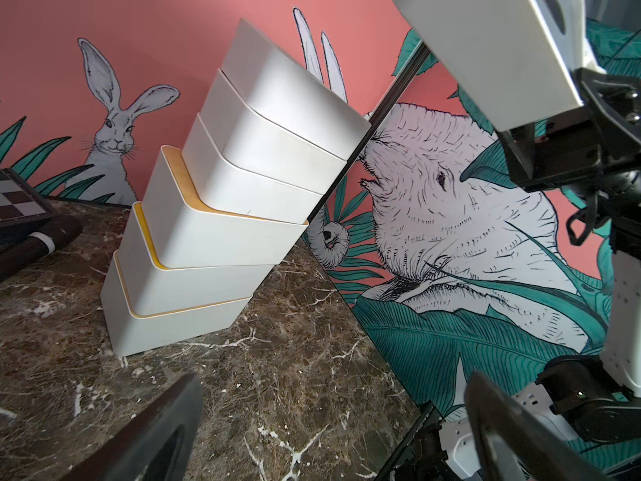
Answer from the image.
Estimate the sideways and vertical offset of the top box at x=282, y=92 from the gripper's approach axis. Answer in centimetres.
left 4.9 cm / up 8.3 cm

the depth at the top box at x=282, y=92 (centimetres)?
28.0 cm

